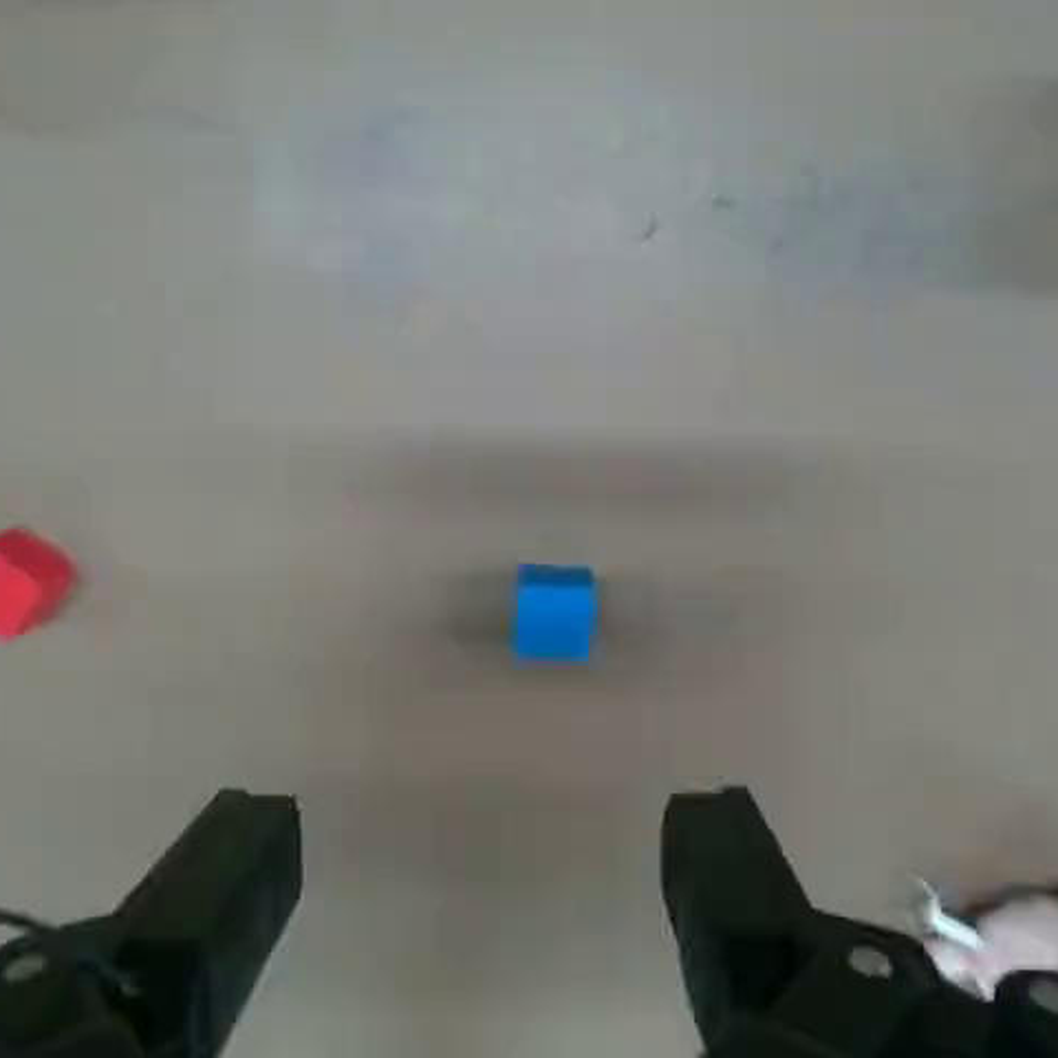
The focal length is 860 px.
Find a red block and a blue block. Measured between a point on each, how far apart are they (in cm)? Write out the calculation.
Red block: at (7, 580), depth ≈ 38.5 cm
Blue block: at (549, 609), depth ≈ 38.7 cm
Offset across the image ≈ 24.7 cm
Depth offset = 38.7 − 38.5 = 0.2 cm
Total distance = √(offset across the image² + depth offset²) = √(24.7² + 0.2²) = 24.7 cm
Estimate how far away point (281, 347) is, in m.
0.393
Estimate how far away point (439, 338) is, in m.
0.392
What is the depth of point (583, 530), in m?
0.415
